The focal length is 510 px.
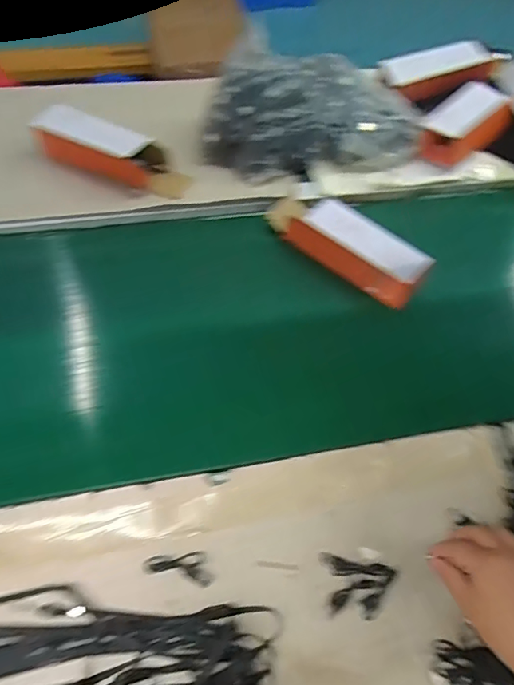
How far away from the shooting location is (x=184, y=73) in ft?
5.835

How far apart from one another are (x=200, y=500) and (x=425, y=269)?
0.408m

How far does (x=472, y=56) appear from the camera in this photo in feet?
2.955

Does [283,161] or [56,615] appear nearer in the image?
[56,615]

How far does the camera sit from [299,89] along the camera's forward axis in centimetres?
76.8

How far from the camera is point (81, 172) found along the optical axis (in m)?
0.802

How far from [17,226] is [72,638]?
0.576 meters

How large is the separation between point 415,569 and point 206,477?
0.241m

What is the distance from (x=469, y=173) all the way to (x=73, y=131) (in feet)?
2.063

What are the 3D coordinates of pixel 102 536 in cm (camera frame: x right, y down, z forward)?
(-15.8, 19.8, 52.5)

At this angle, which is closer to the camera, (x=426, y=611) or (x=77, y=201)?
(x=426, y=611)

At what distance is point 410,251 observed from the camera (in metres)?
0.683

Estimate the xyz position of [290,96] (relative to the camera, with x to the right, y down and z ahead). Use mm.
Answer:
(51, -370, 769)

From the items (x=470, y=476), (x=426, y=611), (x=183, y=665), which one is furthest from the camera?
(x=470, y=476)

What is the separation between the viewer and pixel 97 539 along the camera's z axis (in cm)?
52.3

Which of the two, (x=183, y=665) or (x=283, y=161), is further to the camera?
(x=283, y=161)

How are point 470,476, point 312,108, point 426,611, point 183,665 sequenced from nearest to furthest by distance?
point 183,665, point 426,611, point 470,476, point 312,108

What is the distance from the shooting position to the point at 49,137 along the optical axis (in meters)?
0.779

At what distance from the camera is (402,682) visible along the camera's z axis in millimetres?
480

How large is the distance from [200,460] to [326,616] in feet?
2.051

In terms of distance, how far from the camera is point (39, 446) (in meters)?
1.026

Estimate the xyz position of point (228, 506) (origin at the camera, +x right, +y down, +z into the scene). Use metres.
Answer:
(-0.030, 0.176, 0.549)

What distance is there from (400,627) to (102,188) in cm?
70.4
